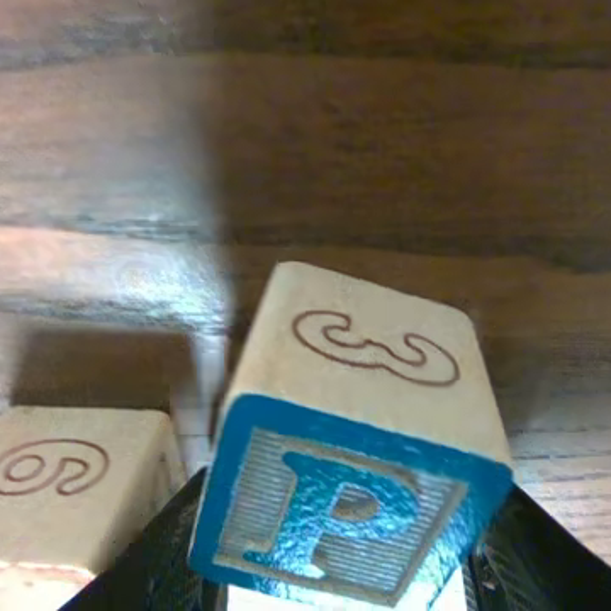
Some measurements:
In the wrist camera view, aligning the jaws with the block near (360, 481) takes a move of 0.4 centimeters right and 2.8 centimeters up.
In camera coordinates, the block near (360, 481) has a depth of 6.1 centimeters.
